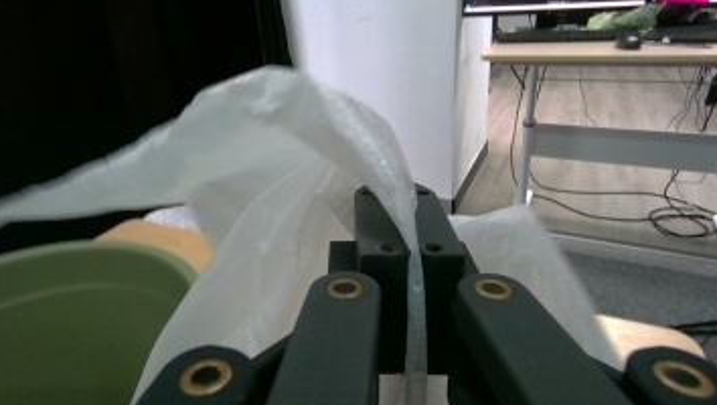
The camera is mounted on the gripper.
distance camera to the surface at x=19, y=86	3.9 feet
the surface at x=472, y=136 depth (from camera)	7.0 feet
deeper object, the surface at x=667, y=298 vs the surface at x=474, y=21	the surface at x=474, y=21
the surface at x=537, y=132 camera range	5.8 feet
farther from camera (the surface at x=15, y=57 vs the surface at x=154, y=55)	the surface at x=154, y=55
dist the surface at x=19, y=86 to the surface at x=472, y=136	5.8 feet
